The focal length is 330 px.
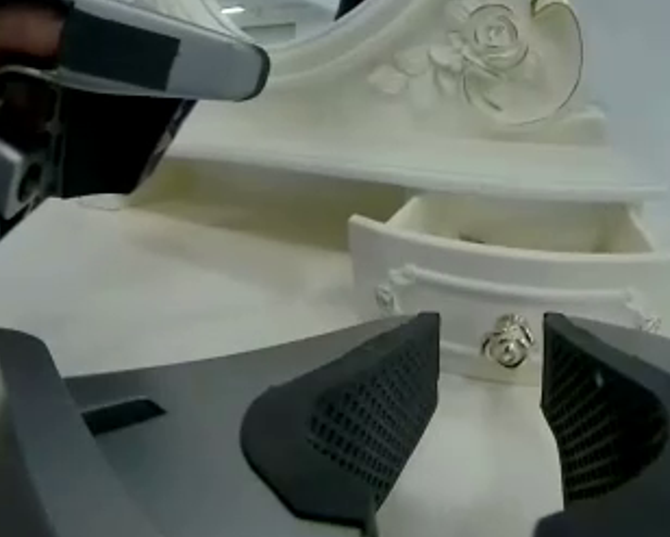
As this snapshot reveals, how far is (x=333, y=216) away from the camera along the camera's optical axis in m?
0.355

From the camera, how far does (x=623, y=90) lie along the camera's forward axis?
0.185 m

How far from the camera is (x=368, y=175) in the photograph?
0.664 ft

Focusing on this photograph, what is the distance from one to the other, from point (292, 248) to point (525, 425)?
23.8 cm

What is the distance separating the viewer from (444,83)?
0.259 meters

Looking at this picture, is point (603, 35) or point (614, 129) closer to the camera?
point (603, 35)

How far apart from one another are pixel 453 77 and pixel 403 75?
0.169ft

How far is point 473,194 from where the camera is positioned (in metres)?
0.171

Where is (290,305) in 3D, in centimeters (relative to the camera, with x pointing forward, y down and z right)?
(26.1, 2.7, -3.2)

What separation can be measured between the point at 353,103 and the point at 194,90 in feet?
0.751

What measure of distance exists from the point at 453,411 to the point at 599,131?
0.848 ft

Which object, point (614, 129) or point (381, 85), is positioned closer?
point (614, 129)

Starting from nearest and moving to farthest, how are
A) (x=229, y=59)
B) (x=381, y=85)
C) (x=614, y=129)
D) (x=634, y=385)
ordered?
(x=634, y=385), (x=229, y=59), (x=614, y=129), (x=381, y=85)

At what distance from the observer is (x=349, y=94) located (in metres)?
0.316

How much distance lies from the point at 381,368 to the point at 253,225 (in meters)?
0.301

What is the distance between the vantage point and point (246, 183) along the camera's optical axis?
16.24 inches

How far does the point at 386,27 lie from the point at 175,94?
0.222 m

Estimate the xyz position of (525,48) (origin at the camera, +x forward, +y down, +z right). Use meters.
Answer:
(0.194, -0.176, 0.144)

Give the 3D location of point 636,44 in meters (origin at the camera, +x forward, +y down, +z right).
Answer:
(0.156, -0.187, 0.253)

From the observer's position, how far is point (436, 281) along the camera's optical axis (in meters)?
0.144

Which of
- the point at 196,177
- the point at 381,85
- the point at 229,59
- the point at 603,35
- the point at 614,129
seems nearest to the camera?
the point at 229,59

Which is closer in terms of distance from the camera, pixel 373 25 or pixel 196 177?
pixel 373 25

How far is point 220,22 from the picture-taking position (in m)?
0.374
